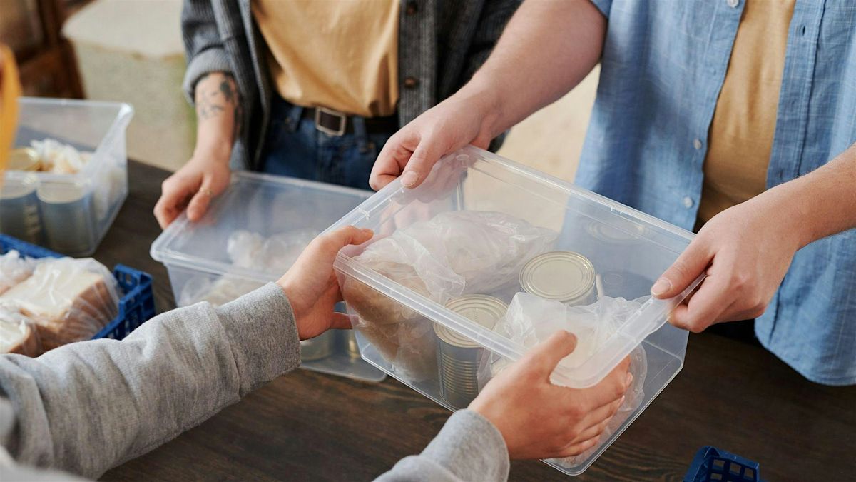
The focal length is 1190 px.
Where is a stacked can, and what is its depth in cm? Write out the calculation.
Location: (464, 348)
Endpoints: (449, 404), (479, 295)
Size in pixels = sqrt((479 - 449)^2 + (404 - 295)^2) = 113 px
Physical size: about 11.1 cm
Distance = focal length * physical size / size in pixels = 1190 * 11.1 / 113 = 116.9 cm
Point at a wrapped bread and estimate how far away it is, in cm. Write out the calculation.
Location: (437, 278)
Endpoints: (362, 333), (521, 220)
Size in pixels = sqrt((521 - 362)^2 + (333 - 220)^2) = 195 px
Physical size: about 19.8 cm
Distance = focal length * physical size / size in pixels = 1190 * 19.8 / 195 = 120.8 cm
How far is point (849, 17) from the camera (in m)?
1.309
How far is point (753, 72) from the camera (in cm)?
139.6
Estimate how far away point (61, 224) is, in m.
1.592
